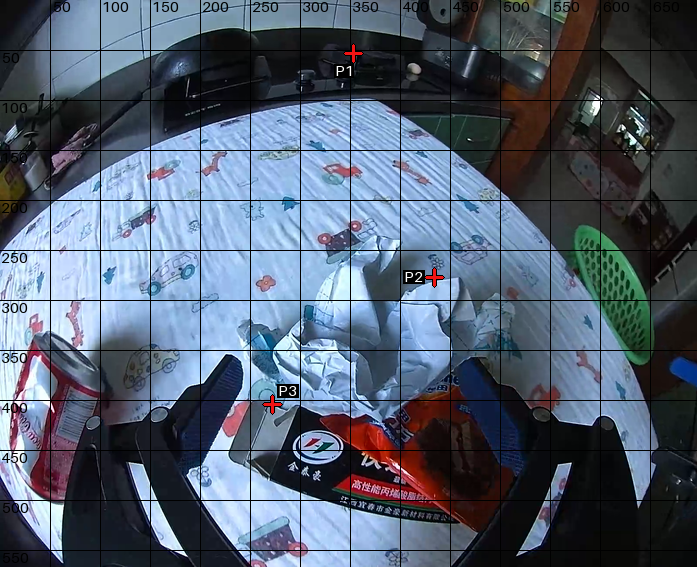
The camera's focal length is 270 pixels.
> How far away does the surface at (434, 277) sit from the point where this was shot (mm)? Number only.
206
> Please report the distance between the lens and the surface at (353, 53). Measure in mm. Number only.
542
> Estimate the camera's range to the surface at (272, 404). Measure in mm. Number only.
140
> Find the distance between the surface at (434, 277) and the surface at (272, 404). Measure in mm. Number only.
150
